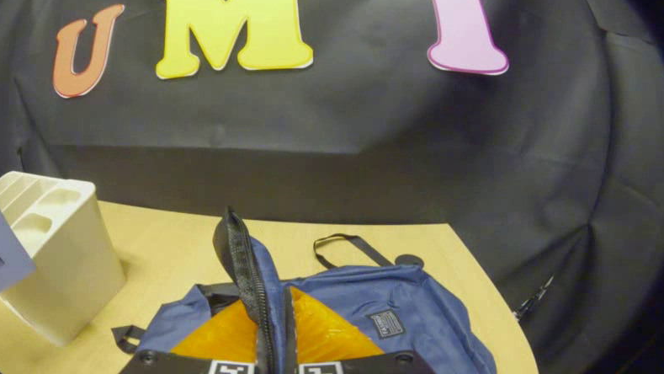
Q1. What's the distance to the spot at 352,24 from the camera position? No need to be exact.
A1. It's 0.41 metres away.

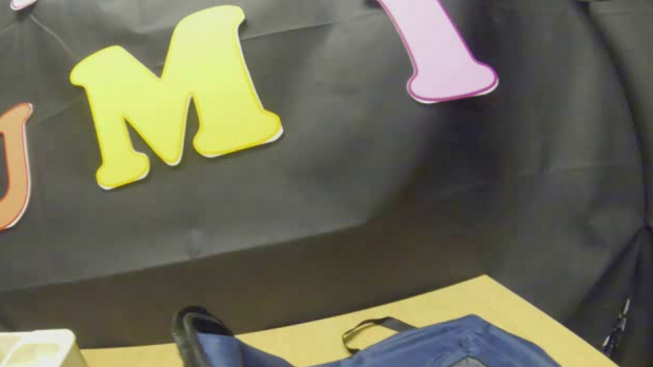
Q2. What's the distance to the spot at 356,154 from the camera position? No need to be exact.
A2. It's 0.53 metres away.

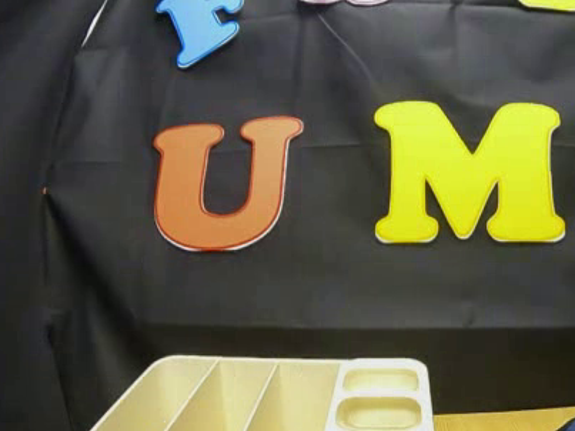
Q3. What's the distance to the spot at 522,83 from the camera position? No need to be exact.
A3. It's 0.79 metres away.

